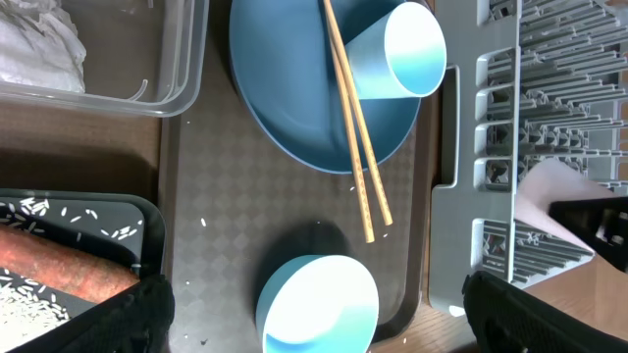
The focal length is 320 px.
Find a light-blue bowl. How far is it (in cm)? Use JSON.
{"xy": [319, 299], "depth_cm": 32.1}
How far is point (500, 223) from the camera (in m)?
0.354
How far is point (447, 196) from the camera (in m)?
0.399
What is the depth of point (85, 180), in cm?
21.9
